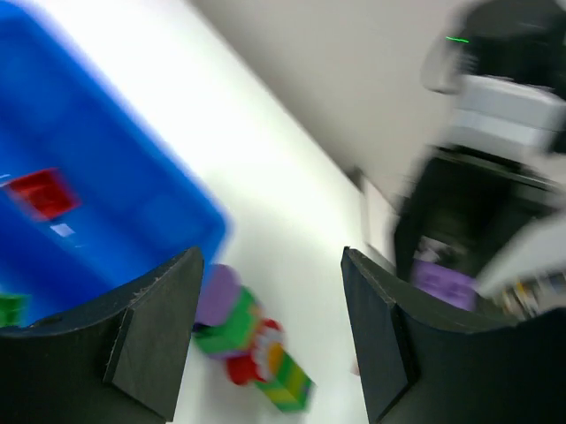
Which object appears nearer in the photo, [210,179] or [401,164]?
[210,179]

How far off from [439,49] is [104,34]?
0.52 meters

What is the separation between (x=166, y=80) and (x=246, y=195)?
16.8 cm

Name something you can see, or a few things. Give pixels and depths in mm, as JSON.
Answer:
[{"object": "tray", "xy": [98, 177], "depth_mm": 269}]

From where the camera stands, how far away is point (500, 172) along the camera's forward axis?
0.21 m

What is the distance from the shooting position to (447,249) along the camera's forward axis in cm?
27.2

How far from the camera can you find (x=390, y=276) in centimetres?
10.7

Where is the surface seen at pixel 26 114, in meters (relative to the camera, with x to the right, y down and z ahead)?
(-0.185, -0.070, 0.244)

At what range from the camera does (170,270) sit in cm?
11.4

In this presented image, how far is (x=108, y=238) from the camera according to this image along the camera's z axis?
0.28 m

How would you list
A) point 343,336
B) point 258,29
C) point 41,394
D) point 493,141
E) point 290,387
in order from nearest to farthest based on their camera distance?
point 41,394
point 493,141
point 290,387
point 343,336
point 258,29

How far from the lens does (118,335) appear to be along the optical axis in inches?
2.99

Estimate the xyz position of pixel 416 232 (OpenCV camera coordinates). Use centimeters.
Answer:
(9.3, 1.5, 24.9)

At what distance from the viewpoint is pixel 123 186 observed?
0.891 feet

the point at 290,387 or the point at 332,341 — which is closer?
the point at 290,387

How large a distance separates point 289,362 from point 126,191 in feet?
0.74

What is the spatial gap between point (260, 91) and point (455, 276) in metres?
0.46

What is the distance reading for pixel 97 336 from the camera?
68mm
